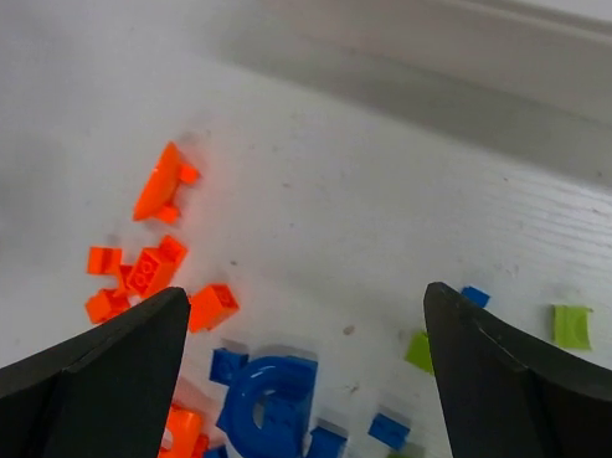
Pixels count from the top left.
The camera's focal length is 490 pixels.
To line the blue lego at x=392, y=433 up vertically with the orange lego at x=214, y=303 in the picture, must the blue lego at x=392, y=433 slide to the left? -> yes
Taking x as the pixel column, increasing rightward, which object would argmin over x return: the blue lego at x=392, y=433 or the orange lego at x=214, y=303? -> the orange lego
